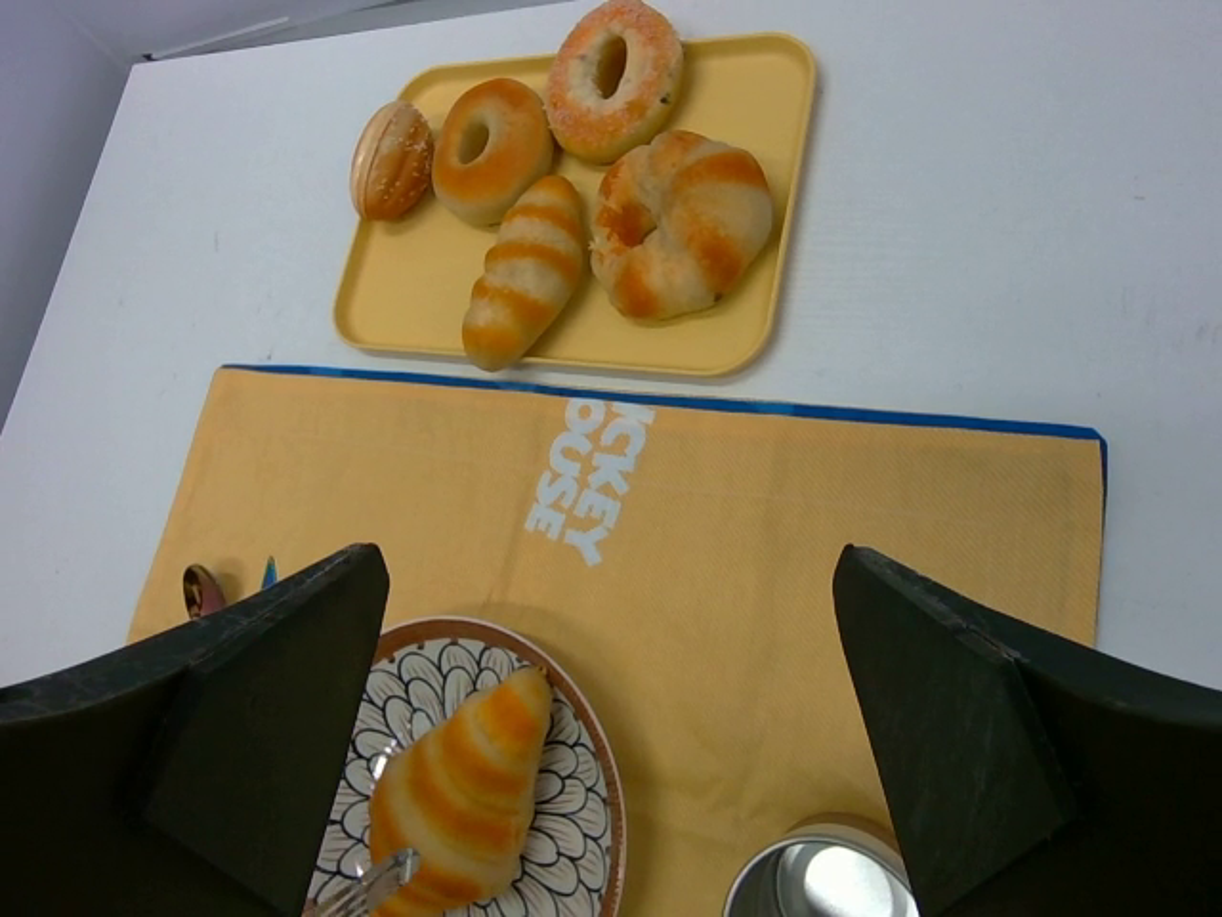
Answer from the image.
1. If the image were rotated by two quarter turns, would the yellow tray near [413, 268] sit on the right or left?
right
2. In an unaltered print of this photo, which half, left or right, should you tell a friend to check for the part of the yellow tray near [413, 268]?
left
